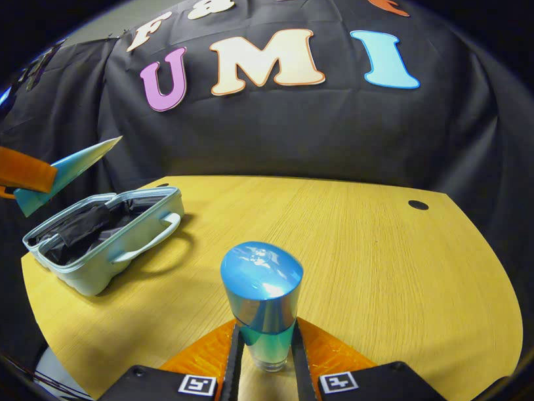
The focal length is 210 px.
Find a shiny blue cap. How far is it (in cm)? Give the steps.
Pixel: (262, 272)
Edge pixels: (223, 280), (298, 293)
Apparent size = √((298 − 223)² + (293 − 280)²) = 76 px
Real size ≈ 3.3 cm
Depth = focal length × real size / apparent size = 210 × 3.3 / 76 = 9.1 cm
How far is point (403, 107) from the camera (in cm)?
41.8
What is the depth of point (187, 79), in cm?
53.6
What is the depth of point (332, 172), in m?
0.630
